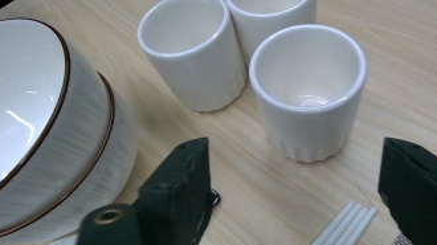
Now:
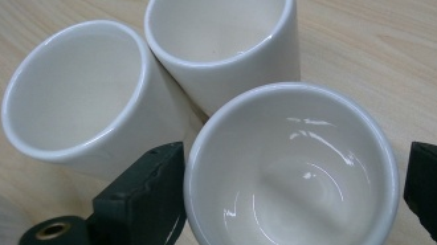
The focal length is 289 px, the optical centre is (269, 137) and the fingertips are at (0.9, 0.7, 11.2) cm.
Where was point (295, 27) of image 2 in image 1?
[316, 3]
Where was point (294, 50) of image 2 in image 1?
[313, 16]
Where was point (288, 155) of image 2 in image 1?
[307, 81]
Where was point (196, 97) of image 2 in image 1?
[248, 46]
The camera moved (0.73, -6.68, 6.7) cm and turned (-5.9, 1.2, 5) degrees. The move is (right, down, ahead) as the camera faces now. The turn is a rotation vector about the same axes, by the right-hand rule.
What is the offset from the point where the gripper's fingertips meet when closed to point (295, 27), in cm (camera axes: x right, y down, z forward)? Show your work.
Same point in image 1: (316, 3)
Lens distortion: small
Without the rotation = (316, 3) rotated by (5.9, -1.2, -5) degrees = (298, -38)
Parallax in y = -38 - 27 = -65 px
Pixels from centre = -38 - 137 = -175 px
Depth = (focal length × move down - pixels from centre × move ahead) / parallax = (289 × (-6.68) - (-175) × 6.7) / (-65) = (-1930.52 - (-1172.5)) / (-65) = -758.02 / (-65) = 11.7 cm
Right of the camera = (x - centre x) × depth / focal length = (295 - 269) × 11.7 / 289 = 1.1 cm
Down from the camera = (y - centre y) × depth / focal length = (27 - 137) × 11.7 / 289 = -4.5 cm
From the fingertips = (right, down, depth) - fingertips = (1.1, -4.5, 11.7) - (0.9, 0.7, 11.2) = (0.2, -5.2, 0.5) cm
Between the fingers? no
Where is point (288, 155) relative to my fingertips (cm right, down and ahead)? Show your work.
Same point in image 1: (307, 81)
Lens distortion: small
Without the rotation = (307, 81) rotated by (5.9, -1.2, -5) degrees = (295, 47)
Parallax in y = 47 - 155 = -108 px
Pixels from centre = 47 - 137 = -90 px
Depth = (focal length × move down - pixels from centre × move ahead) / parallax = (289 × (-6.68) - (-90) × 6.7) / (-108) = (-1930.52 - (-603)) / (-108) = -1327.52 / (-108) = 12.3 cm
Right of the camera = (x - centre x) × depth / focal length = (288 - 269) × 12.3 / 289 = 0.8 cm
Down from the camera = (y - centre y) × depth / focal length = (155 - 137) × 12.3 / 289 = 0.8 cm
From the fingertips = (right, down, depth) - fingertips = (0.8, 0.8, 12.3) - (0.9, 0.7, 11.2) = (-0.1, 0.1, 1.1) cm
Between the fingers? maybe
